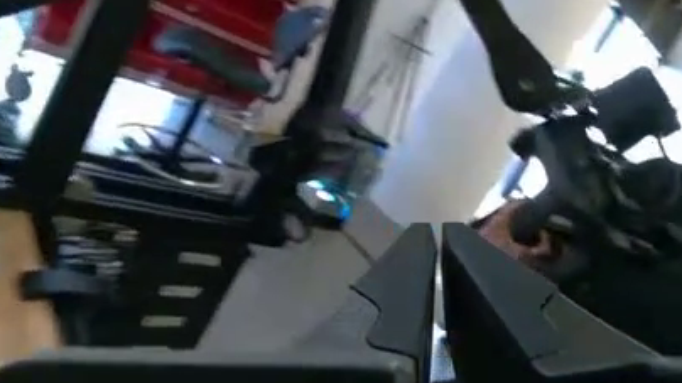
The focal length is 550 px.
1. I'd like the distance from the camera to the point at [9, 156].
Close to 19.0 inches.
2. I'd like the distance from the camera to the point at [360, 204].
Close to 128.1 inches.
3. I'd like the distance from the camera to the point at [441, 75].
Close to 116.9 inches.
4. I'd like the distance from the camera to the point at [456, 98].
Close to 118.0 inches.
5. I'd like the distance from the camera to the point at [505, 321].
Close to 2.6 inches.
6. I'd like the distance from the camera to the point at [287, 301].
Close to 78.4 inches.
